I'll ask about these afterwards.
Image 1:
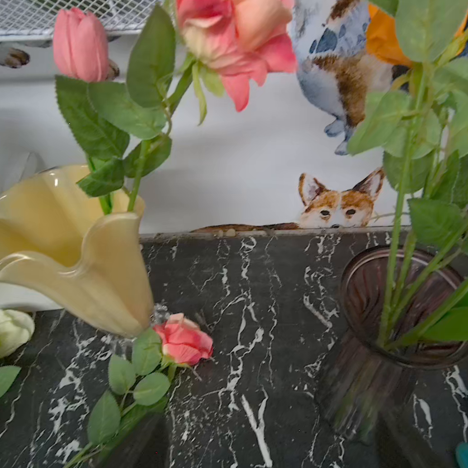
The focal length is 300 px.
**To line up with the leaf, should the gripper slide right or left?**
left

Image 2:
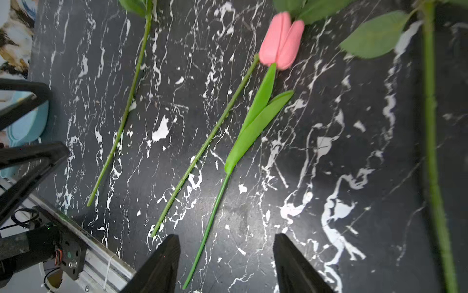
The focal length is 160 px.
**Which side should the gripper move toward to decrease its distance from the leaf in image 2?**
right

